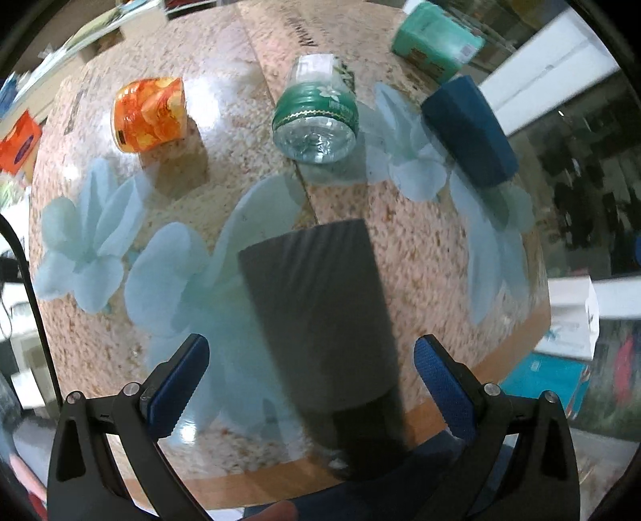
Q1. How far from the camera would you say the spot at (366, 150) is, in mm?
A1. about 203mm

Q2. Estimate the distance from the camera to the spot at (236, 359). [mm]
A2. about 170mm

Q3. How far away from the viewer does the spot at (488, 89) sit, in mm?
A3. about 350mm

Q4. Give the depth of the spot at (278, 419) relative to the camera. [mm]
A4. about 171mm

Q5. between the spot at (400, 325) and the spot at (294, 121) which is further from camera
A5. the spot at (400, 325)

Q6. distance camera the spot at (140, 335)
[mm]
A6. about 156mm

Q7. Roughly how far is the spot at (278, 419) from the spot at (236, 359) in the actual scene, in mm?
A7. about 62mm

